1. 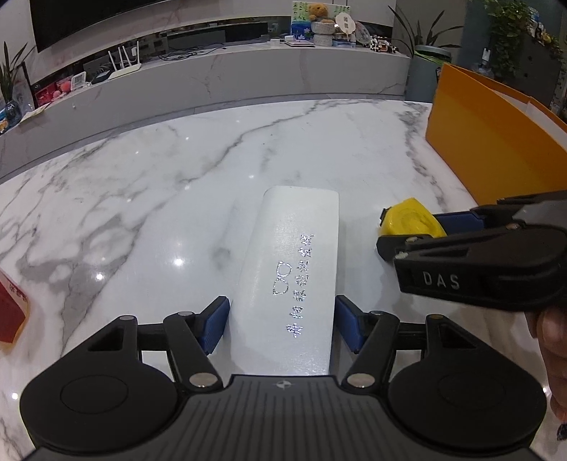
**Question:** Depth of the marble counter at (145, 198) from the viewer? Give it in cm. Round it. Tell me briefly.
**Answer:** I'd say 23 cm.

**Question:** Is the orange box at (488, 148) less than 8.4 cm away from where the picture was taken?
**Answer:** No

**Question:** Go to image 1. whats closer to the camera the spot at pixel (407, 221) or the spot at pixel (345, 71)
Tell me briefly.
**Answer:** That's the spot at pixel (407, 221).

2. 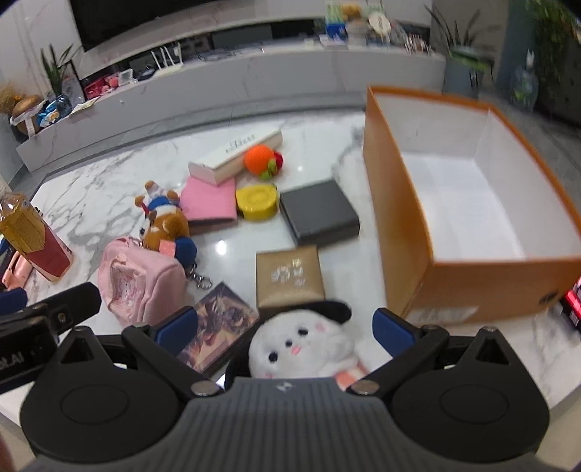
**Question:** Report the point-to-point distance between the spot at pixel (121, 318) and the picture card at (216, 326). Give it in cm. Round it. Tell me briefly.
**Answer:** They're about 10 cm apart.

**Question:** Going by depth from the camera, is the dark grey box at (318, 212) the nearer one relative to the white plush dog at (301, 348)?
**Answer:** No

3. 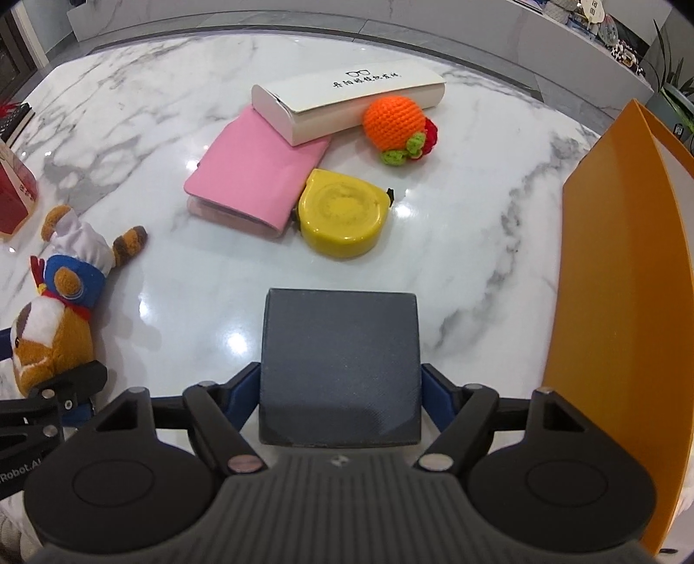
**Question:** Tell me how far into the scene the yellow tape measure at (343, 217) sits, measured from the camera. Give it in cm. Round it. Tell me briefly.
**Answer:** Estimated at 18 cm.

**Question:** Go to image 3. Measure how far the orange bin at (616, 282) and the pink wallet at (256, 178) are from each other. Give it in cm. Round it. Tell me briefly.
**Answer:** Straight line: 21 cm.

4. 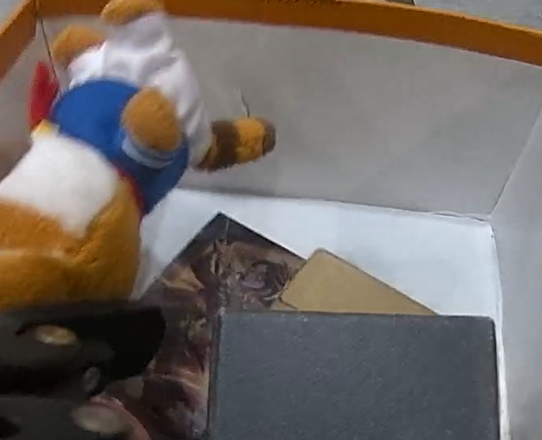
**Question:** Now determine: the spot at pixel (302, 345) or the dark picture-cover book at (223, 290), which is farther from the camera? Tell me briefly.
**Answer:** My answer is the dark picture-cover book at (223, 290).

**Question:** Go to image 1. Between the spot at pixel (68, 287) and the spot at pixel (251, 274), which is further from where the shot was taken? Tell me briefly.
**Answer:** The spot at pixel (68, 287) is more distant.

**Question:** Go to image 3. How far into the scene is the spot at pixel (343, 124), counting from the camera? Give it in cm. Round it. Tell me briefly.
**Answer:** Close to 20 cm.

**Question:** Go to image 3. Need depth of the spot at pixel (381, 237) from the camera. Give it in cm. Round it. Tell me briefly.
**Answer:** It's roughly 20 cm from the lens.

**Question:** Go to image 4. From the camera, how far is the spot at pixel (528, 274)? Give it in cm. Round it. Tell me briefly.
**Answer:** I'd estimate 22 cm.

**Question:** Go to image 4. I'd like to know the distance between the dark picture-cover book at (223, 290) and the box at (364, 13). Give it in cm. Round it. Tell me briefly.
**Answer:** I get 11 cm.

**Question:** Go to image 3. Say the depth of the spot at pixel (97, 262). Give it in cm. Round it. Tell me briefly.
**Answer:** Estimated at 15 cm.

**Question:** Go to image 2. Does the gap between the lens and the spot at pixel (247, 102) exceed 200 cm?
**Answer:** No

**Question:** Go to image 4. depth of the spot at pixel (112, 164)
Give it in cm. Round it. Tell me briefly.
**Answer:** Somewhere near 13 cm.

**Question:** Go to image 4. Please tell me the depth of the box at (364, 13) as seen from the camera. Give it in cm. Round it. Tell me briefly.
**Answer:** Looks like 20 cm.

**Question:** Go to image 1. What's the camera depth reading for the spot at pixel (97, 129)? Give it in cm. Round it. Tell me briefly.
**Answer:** Approximately 123 cm.

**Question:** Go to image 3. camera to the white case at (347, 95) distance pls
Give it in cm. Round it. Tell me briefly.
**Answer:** It's about 18 cm away.

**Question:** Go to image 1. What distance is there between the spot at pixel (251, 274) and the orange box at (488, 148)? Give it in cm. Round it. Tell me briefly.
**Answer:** They're about 25 cm apart.

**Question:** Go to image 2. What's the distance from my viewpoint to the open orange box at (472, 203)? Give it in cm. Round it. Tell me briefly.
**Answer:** I'd say 32 cm.

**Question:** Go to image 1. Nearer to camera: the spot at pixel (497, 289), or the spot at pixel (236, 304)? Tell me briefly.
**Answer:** It looks like the spot at pixel (497, 289) is nearer.

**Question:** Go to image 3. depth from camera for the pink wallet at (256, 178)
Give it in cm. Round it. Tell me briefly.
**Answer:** It's about 18 cm away.

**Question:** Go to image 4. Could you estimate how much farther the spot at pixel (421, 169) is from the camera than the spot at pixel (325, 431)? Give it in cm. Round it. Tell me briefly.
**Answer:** Depth difference is 14 cm.

